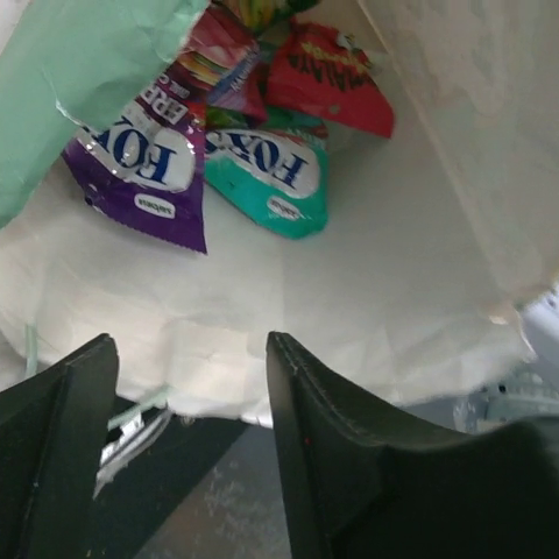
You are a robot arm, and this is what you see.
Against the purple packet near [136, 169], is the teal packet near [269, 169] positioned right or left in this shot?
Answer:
Right
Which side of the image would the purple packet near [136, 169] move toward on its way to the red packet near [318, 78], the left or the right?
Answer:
Right
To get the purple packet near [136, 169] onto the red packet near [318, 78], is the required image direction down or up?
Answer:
Up
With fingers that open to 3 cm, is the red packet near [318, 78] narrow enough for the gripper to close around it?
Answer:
No
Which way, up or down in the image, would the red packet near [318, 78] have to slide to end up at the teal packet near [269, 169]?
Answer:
Down
